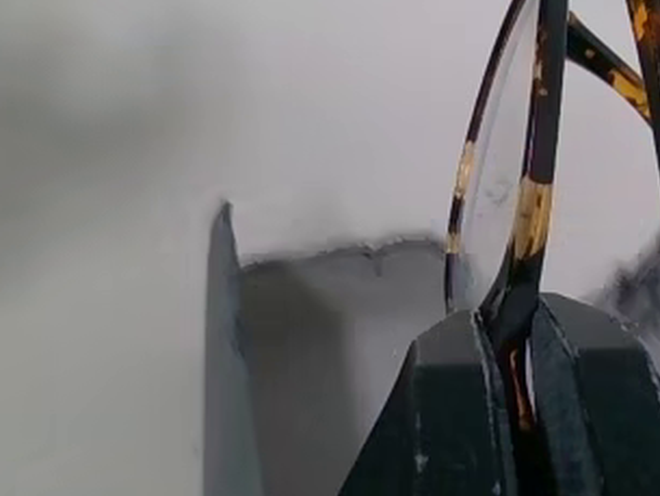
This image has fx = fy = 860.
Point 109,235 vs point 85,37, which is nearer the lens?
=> point 109,235
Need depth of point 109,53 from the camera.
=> 0.287 m
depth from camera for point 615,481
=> 0.061 m
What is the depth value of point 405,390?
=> 0.075 m
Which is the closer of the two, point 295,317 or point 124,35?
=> point 295,317
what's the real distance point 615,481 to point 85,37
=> 0.268 m
